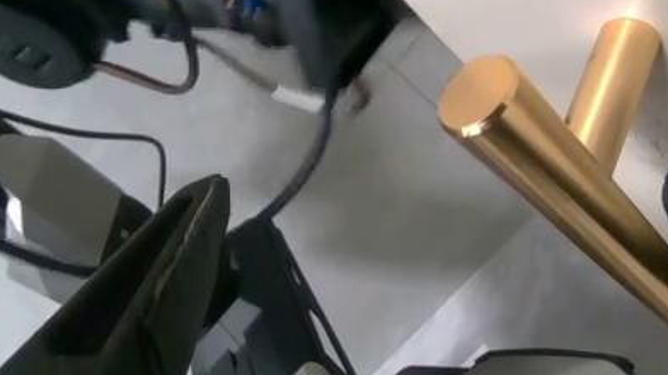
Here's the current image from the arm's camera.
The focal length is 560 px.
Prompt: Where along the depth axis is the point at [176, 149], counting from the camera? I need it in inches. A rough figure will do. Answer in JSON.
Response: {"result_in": 27}

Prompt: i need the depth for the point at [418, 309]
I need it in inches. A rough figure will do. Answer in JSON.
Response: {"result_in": 38}

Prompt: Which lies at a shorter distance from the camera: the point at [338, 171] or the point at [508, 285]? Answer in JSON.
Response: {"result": "point at [338, 171]"}

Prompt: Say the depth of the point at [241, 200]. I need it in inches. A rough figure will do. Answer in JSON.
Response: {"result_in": 30}

